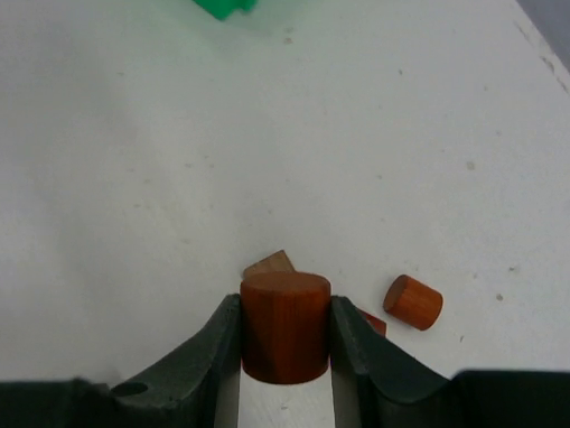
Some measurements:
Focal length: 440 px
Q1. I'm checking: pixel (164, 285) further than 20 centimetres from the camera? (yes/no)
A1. yes

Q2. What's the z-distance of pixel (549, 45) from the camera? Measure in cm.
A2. 42.9 centimetres

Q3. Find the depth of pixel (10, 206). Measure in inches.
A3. 10.9 inches

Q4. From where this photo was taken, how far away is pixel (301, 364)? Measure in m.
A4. 0.132 metres

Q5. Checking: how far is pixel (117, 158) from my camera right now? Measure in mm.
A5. 301 millimetres

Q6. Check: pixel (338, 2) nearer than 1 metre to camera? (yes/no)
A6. yes

